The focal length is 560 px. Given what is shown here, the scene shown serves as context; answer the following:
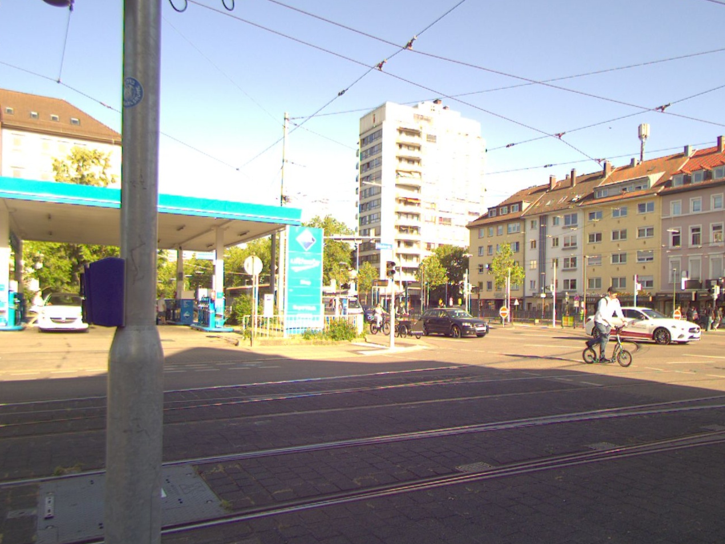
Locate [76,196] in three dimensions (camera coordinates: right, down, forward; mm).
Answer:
(-10136, -2532, 20425)

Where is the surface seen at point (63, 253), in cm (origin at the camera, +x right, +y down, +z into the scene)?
(-2662, -148, 5106)

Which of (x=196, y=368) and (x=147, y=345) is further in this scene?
(x=147, y=345)

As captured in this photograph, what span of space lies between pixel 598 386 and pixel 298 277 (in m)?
12.6

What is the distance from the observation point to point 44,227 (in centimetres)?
2964

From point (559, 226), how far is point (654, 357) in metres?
64.4

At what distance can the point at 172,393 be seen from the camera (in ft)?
26.2

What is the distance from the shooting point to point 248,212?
76.8 ft

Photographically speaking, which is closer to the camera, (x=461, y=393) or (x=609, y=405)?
(x=609, y=405)

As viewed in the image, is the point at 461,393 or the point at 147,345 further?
the point at 147,345

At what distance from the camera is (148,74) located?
1.78 m

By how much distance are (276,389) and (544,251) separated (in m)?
73.9

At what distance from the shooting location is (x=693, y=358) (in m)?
14.1

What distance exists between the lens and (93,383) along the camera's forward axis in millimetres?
9168

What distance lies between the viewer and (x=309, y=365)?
12.1 meters

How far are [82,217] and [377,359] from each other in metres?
18.0

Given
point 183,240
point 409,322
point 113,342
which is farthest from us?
point 183,240

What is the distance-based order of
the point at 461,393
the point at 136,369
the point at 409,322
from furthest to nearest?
the point at 409,322, the point at 136,369, the point at 461,393

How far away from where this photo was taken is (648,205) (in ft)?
211

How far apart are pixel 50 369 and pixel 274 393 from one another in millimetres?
6536

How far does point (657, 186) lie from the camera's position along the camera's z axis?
62627mm

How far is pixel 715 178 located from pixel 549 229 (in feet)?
74.3

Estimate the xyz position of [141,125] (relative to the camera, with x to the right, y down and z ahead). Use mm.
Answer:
(-660, -418, 1725)
